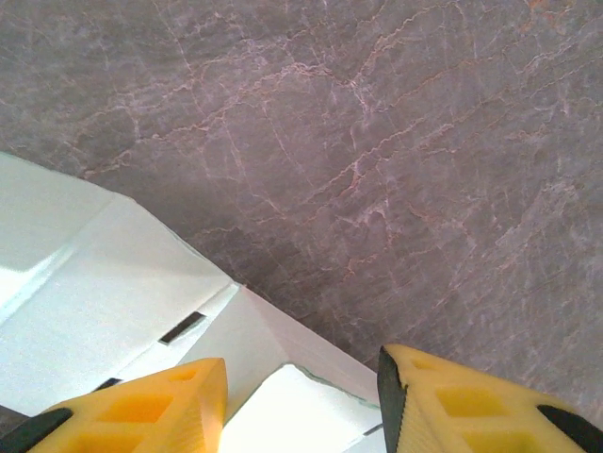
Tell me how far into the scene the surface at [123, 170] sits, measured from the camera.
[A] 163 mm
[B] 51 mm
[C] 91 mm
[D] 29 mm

A

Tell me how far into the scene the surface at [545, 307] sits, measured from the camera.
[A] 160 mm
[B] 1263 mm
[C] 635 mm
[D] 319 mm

D

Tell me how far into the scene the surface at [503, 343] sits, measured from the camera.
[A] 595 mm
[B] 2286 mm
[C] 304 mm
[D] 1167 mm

C

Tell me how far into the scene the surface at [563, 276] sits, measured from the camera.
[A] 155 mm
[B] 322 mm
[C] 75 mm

B

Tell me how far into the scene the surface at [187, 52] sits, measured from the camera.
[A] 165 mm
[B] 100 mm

A

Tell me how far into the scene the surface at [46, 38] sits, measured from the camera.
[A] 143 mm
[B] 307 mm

A

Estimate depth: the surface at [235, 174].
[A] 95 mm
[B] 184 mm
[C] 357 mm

B

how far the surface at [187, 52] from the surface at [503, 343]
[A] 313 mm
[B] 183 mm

A

